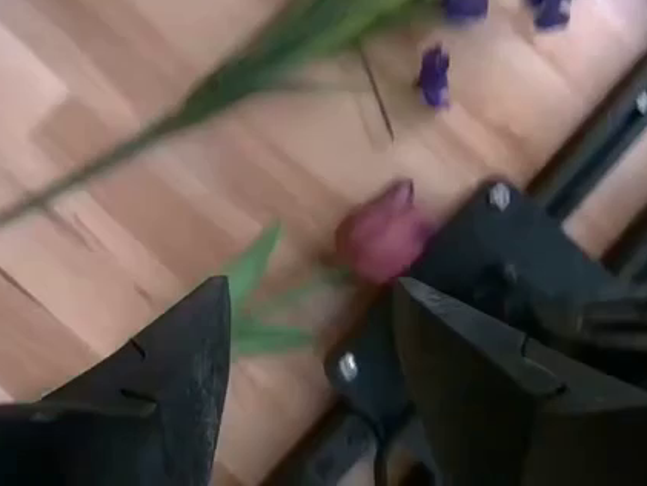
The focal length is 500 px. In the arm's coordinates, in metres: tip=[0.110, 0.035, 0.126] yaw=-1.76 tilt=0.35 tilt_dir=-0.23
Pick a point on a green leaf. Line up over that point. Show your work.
Green leaf: at (248, 269)
Spot straight below the gripper: (288, 244)
Error right in the image ≈ -0.020 m
Error up in the image ≈ -0.013 m
Image right, in the arm's axes = (cos(yaw), sin(yaw)) = (cos(-1.76), sin(-1.76)) = (-0.188, -0.982)
Image up, in the arm's axes = (-sin(yaw), cos(yaw)) = (0.982, -0.188)
Move = error right × image right + error up × image up = -0.020 × (-0.188, -0.982) + (-0.013) × (0.982, -0.188) = (-0.009, 0.022) m
New position = tip + move = (0.110, 0.035) + (-0.009, 0.022) = (0.101, 0.057) m
Length of the move = √((-0.009)² + 0.022²) = 0.024 m
Lined up to begin with (within 0.02 m)? 0.024 ≥ 0.02, so no
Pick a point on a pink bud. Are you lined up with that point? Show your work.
Pink bud: at (383, 233)
Spot straight below the gripper: (288, 244)
Error right in the image ≈ 0.041 m
Error up in the image ≈ 0.007 m
Image right, in the arm's axes = (cos(yaw), sin(yaw)) = (cos(-1.76), sin(-1.76)) = (-0.188, -0.982)
Image up, in the arm's axes = (-sin(yaw), cos(yaw)) = (0.982, -0.188)
Move = error right × image right + error up × image up = 0.041 × (-0.188, -0.982) + 0.007 × (0.982, -0.188) = (-0.001, -0.042) m
New position = tip + move = (0.110, 0.035) + (-0.001, -0.042) = (0.109, -0.007) m
Length of the move = √((-0.001)² + (-0.042)²) = 0.042 m
Lined up (within 0.02 m)? 0.042 ≥ 0.02, so no
